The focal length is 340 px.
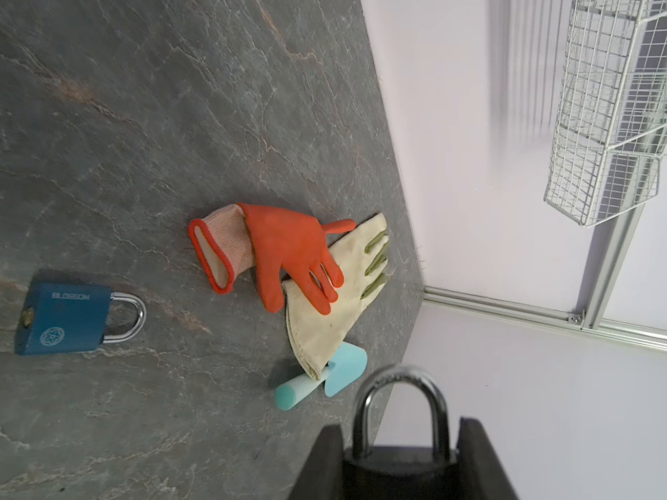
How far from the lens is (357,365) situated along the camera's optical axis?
52.8cm

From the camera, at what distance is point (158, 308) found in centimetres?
28.4

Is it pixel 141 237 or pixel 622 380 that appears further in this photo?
pixel 622 380

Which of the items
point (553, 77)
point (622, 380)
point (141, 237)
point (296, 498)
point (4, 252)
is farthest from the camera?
point (622, 380)

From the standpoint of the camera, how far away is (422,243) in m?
0.791

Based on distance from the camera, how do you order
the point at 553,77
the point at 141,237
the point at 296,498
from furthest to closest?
the point at 553,77, the point at 141,237, the point at 296,498

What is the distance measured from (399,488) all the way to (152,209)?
25.3cm

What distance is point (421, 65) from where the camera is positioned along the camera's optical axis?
50.7 centimetres

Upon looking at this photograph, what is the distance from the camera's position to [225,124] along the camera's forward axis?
0.311 m

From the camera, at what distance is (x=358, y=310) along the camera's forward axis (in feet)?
1.749

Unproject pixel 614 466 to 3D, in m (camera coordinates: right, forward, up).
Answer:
(0.517, 0.558, -0.376)

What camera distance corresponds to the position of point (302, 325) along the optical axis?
42.5cm

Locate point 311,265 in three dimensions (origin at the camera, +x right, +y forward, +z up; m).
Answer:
(-0.020, 0.387, -0.015)

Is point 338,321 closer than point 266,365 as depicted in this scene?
No

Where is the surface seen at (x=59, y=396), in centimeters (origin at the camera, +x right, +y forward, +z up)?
(-16.1, 24.1, -8.3)

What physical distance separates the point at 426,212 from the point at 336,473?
2.226ft

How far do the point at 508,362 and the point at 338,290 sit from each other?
51.4 centimetres

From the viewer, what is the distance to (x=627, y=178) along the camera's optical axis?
44.4 centimetres

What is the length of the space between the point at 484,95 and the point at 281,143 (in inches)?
13.03

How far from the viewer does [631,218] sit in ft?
1.565

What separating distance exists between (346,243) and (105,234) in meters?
0.285

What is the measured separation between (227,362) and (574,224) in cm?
60.5
